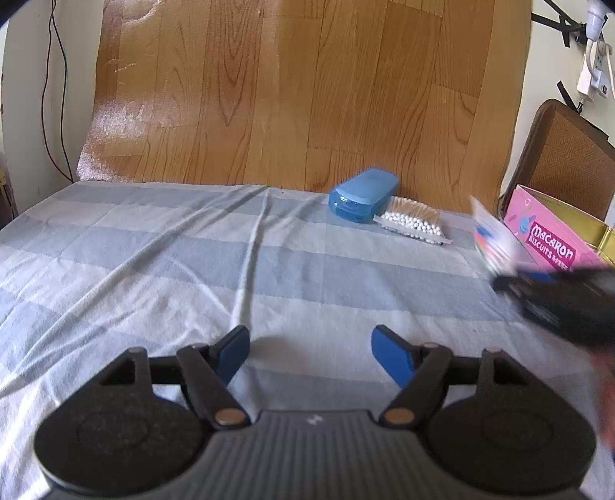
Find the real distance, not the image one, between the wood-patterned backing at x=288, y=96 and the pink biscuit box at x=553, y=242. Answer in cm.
Roughly 41.4 centimetres
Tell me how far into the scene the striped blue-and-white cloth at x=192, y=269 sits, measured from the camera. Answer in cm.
Roughly 20.5 centimetres
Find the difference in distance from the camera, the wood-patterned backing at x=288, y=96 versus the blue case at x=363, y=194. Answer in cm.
Roughly 6.5 centimetres
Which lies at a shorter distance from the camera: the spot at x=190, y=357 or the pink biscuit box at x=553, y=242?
The spot at x=190, y=357
